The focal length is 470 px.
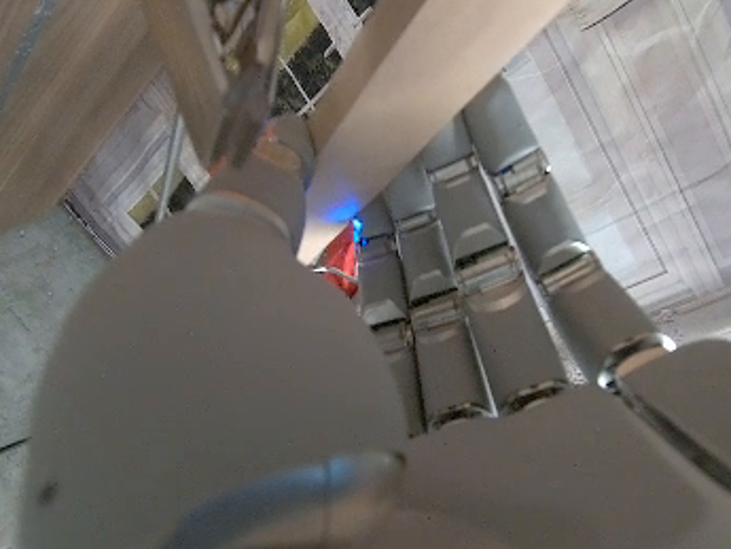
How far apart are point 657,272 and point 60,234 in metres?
1.06

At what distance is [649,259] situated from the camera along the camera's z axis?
0.61 m

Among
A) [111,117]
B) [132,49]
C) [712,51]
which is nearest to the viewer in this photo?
[712,51]

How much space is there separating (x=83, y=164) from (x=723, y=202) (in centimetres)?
98.1

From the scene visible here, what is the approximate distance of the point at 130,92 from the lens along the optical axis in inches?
29.48

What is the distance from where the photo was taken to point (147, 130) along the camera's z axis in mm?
813

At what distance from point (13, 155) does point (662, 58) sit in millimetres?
818

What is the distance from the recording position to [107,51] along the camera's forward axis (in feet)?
1.98

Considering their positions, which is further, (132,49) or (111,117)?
(111,117)

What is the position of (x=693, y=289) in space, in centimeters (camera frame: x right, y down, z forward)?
(42.6, 1.9, 60.8)

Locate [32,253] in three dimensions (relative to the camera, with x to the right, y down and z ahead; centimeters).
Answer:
(-63.7, -3.5, 91.4)

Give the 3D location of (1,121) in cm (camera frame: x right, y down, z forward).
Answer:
(-43.0, -16.4, 57.5)

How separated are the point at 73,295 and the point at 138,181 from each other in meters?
0.27

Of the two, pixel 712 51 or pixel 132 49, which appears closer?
pixel 712 51

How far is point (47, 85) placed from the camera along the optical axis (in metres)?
0.58

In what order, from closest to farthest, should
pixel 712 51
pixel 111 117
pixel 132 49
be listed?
1. pixel 712 51
2. pixel 132 49
3. pixel 111 117

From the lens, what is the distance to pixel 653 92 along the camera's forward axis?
1.764 feet

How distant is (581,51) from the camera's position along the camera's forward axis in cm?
54.9

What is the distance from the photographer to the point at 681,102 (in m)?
0.53

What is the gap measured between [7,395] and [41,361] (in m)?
0.08

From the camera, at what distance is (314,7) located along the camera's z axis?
639 millimetres

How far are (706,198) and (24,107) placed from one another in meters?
0.81
